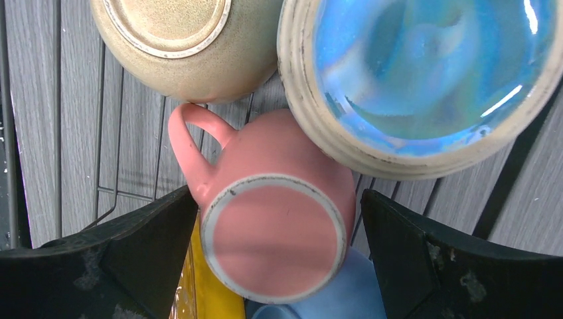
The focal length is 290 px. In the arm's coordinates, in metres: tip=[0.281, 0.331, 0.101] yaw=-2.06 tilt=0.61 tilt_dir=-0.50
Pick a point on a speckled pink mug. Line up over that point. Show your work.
Speckled pink mug: at (274, 195)
Spot straight below the gripper: (277, 192)
Offset right in the image ~ 0.000 m
Offset up in the image ~ 0.015 m
Image right, in the arm's axes = (cos(yaw), sin(yaw)) = (cos(-2.06), sin(-2.06)) = (-0.470, -0.883)
Image up, in the arm's axes = (-sin(yaw), cos(yaw)) = (0.883, -0.470)
Move = offset right * image right + offset up * image up = 0.000 * (-0.470, -0.883) + 0.015 * (0.883, -0.470) = (0.013, -0.007) m
New position = tip + move = (0.281, 0.331) + (0.013, -0.007) = (0.294, 0.324) m
Distance to move = sqrt(0.013**2 + (-0.007)**2) = 0.015 m
Lined up already (within 0.02 m)? 0.015 < 0.02, so yes
